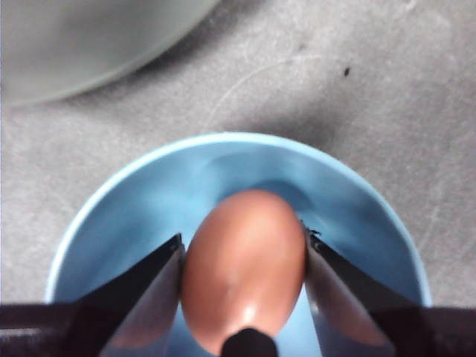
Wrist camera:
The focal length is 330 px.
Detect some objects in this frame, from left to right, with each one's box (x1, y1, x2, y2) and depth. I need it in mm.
- gray bowl: [1, 0, 218, 106], 99 mm
- blue bowl: [46, 132, 431, 357], 126 mm

